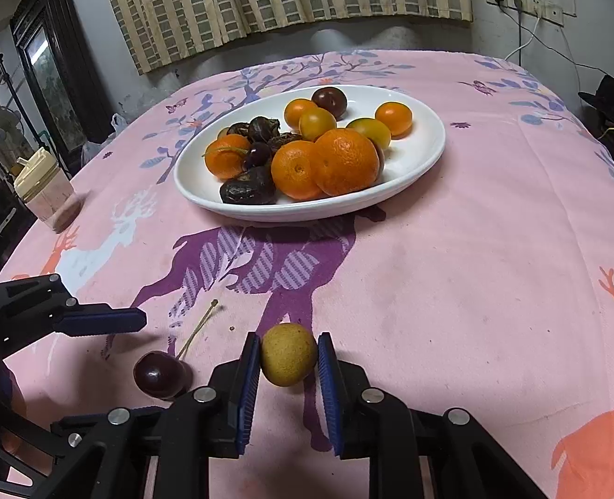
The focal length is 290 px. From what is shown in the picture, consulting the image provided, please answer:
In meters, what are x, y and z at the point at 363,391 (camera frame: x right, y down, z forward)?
(0.018, 0.043, 0.079)

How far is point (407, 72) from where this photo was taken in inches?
16.98

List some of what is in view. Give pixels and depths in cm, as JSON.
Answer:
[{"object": "small yellow fruit", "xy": [288, 353], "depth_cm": 10.8}]

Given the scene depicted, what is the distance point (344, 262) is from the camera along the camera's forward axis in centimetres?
17.7

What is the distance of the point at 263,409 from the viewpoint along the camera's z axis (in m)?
0.125

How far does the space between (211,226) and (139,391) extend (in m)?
0.139

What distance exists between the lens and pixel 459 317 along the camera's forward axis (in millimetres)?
136

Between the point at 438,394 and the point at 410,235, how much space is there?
4.06 inches

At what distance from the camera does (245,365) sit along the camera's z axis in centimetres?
9.2

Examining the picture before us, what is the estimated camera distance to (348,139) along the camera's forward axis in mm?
158

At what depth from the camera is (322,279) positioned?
17.2cm

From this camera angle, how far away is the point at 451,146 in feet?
0.789

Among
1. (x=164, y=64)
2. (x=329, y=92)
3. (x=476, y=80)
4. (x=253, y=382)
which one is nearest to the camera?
(x=253, y=382)

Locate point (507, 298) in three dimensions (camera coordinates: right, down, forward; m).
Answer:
(0.115, 0.026, 0.134)

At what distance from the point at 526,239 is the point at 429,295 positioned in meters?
0.089

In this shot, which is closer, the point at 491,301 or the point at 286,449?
the point at 286,449

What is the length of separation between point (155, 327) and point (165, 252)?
7.1 centimetres

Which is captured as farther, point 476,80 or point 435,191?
point 476,80
